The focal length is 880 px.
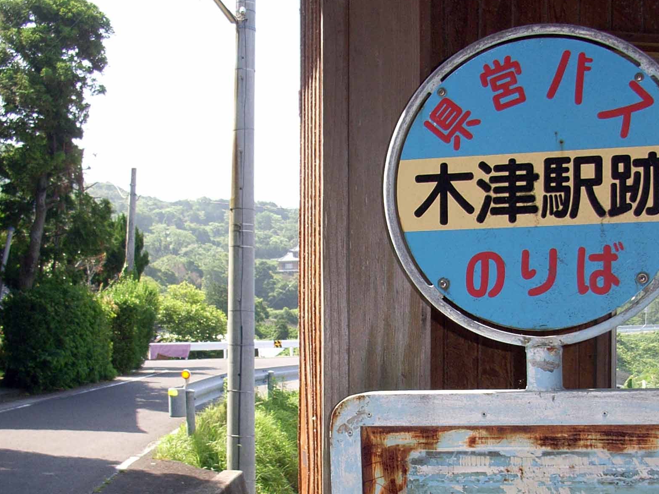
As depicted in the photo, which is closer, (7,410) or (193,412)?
(193,412)

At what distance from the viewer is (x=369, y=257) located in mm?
2086

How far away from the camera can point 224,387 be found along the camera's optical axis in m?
11.8

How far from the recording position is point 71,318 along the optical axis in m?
21.8

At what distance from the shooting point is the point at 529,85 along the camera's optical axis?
160 cm

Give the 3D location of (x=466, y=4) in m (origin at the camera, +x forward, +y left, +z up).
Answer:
(2.77, -0.42, 0.74)

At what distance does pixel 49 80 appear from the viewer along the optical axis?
902 inches

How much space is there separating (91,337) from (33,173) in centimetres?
438

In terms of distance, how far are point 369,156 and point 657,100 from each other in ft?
2.41

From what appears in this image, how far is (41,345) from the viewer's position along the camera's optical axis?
2076 centimetres

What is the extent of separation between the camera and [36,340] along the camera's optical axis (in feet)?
68.1

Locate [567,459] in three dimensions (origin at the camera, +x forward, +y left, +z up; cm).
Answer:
(149, -41, -37)

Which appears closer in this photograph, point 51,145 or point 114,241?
point 51,145

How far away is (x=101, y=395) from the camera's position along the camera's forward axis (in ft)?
63.6

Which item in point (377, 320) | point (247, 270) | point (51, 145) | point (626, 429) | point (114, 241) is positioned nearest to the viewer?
point (626, 429)

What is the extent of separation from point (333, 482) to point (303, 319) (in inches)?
35.9

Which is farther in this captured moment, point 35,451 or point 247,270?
point 35,451

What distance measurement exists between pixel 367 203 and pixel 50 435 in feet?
39.6

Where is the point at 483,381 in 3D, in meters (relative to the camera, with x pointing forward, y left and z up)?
(2.66, -0.47, -0.41)

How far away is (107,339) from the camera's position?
23927 millimetres

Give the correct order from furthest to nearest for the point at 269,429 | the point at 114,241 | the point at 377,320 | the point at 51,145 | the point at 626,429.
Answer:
the point at 114,241
the point at 51,145
the point at 269,429
the point at 377,320
the point at 626,429

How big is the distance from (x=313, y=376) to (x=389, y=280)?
1.29 ft

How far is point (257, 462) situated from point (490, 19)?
26.5ft
